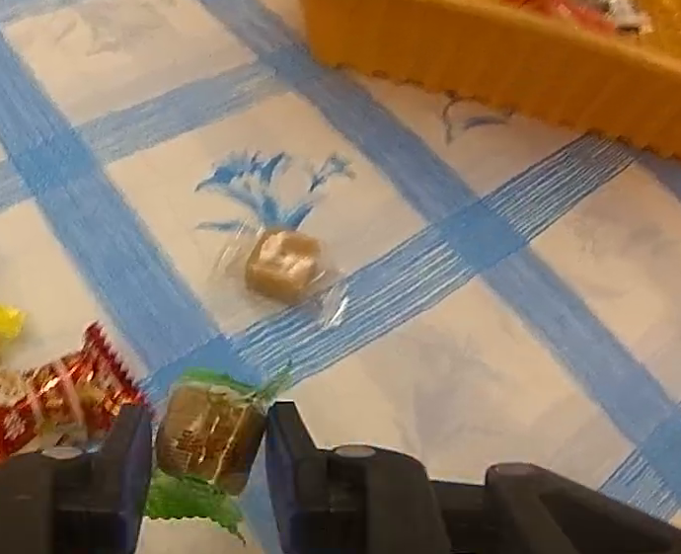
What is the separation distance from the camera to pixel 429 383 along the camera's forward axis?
239mm

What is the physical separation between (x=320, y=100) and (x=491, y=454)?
16.3 centimetres

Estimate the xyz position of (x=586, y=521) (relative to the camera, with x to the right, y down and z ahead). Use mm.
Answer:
(32, 31, 87)

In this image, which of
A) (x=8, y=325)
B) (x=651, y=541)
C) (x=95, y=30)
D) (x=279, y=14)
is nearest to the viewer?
(x=651, y=541)

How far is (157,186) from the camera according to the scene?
0.266 meters

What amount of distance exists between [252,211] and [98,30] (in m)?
0.128

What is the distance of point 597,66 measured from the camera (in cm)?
27.9

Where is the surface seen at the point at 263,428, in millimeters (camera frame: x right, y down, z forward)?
(-15, 31, 146)

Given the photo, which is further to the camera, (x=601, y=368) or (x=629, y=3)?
(x=629, y=3)

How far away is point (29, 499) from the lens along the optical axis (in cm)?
8.3

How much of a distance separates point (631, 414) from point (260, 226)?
151mm

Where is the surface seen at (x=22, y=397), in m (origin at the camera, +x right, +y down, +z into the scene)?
(-0.089, 0.035, 0.194)

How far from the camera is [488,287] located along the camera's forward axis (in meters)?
0.266

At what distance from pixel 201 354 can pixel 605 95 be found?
201mm

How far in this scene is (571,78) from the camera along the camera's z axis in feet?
0.960

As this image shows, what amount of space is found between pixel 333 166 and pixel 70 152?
0.103m

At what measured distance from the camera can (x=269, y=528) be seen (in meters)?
0.203

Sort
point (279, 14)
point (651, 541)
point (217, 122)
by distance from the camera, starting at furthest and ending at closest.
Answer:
point (279, 14) → point (217, 122) → point (651, 541)

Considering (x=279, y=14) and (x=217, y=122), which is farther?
(x=279, y=14)

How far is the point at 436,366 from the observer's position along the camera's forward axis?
0.244 m

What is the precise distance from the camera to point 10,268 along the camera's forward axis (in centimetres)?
23.6

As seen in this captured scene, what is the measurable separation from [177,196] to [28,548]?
205mm
